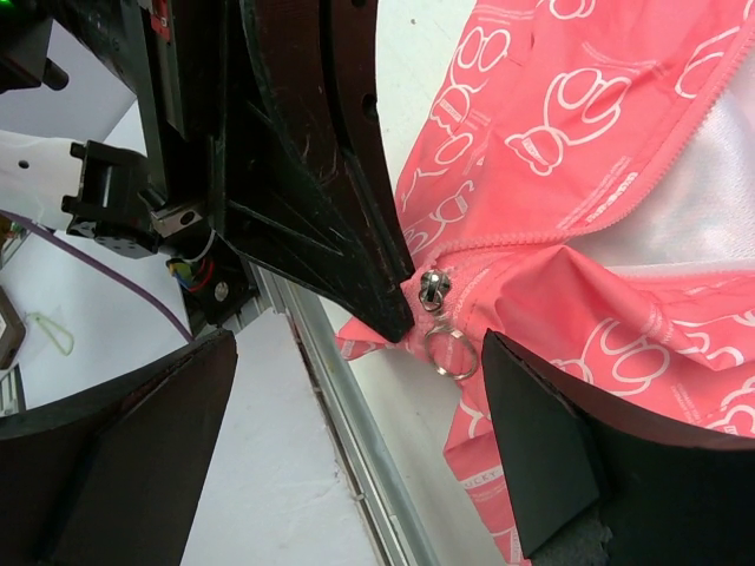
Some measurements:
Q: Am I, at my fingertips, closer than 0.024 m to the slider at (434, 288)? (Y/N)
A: N.
